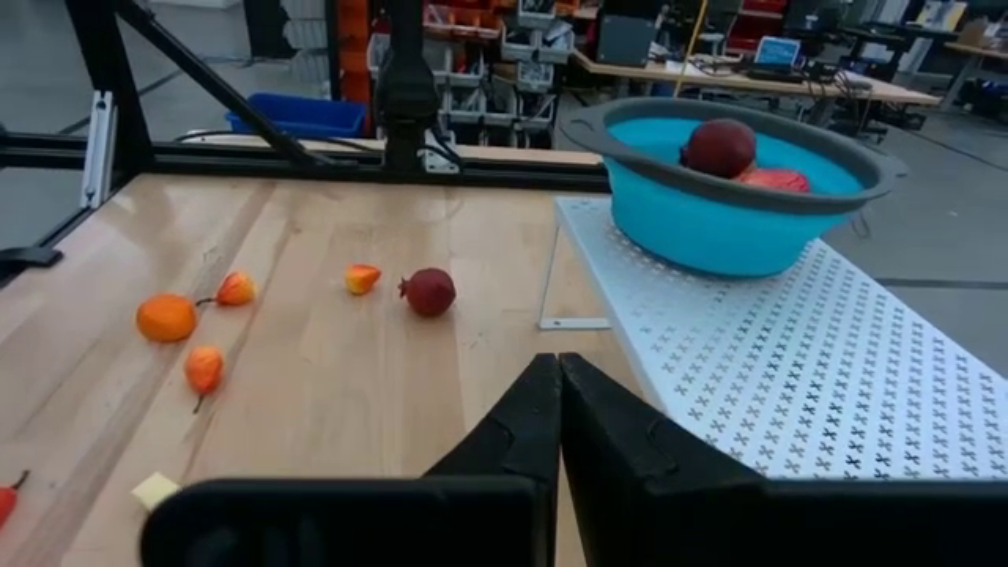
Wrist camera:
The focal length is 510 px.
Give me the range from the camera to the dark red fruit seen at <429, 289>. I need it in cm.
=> 48.9 cm.
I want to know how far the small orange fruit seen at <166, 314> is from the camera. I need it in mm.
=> 432 mm, roughly.
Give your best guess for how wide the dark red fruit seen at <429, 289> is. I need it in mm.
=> I'd say 47 mm.
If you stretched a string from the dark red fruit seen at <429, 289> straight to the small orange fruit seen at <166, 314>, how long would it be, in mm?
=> Roughly 225 mm.
